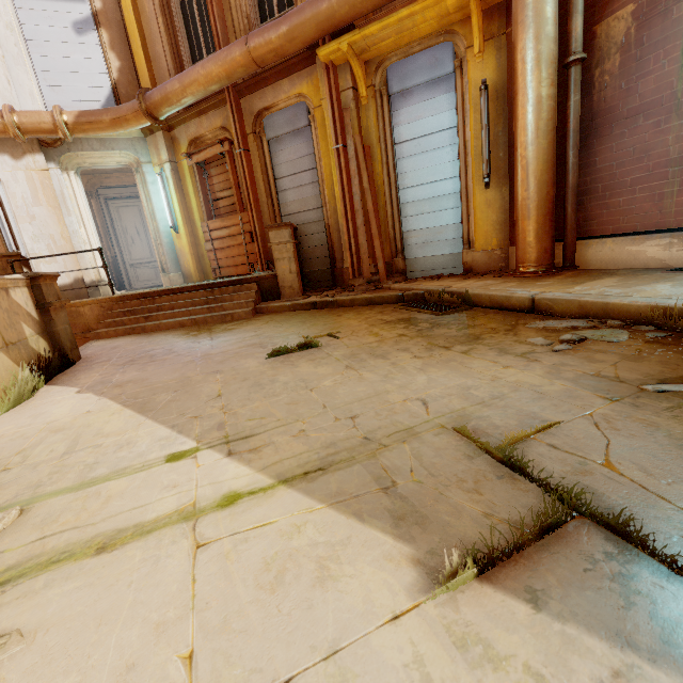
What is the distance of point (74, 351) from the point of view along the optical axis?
4.55 metres

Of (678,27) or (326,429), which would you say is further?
(678,27)

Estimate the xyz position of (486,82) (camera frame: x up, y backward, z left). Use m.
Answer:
(4.18, -5.51, -2.33)

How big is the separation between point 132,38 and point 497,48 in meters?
8.71

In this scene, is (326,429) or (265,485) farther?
(326,429)

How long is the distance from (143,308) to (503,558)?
738 cm

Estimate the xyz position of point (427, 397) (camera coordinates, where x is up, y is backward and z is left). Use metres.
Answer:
(-0.34, -2.07, -0.52)

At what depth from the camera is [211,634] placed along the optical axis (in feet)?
2.94

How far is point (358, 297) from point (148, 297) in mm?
4615

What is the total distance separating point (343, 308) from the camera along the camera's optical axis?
5766 mm

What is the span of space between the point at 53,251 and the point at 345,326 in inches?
340

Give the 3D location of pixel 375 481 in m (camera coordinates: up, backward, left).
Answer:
(-0.57, -1.39, -0.14)

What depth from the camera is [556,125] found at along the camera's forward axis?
4645mm

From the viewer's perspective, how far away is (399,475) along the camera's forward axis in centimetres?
141

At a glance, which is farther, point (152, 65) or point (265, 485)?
point (152, 65)

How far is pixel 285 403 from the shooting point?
227 cm

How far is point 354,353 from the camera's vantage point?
124 inches

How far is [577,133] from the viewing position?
4586mm

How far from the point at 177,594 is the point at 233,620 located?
0.22 meters

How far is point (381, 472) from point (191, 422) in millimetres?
1364

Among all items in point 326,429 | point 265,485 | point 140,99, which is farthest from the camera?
point 140,99

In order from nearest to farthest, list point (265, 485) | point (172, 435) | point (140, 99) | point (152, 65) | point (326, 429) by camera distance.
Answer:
point (265, 485) < point (326, 429) < point (172, 435) < point (140, 99) < point (152, 65)

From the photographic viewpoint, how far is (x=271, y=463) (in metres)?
1.62
